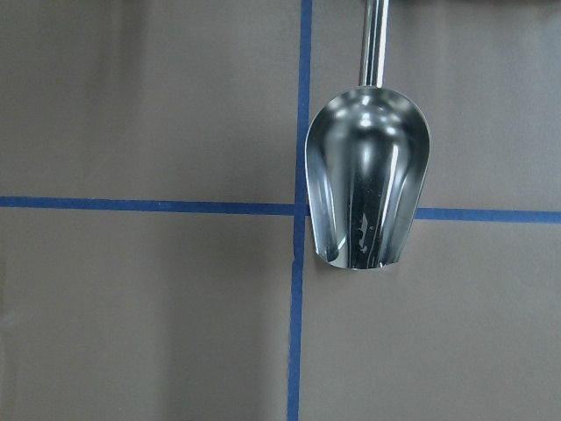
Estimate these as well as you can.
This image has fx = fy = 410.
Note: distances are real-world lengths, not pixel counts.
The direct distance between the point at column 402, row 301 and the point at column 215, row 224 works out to 18 centimeters.
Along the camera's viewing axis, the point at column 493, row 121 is 35 centimeters out.
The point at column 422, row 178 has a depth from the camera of 32 centimeters.
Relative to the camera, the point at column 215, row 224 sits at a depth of 36 centimeters.
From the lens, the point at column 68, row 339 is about 36 centimeters away.
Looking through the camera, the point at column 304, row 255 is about 36 centimeters away.
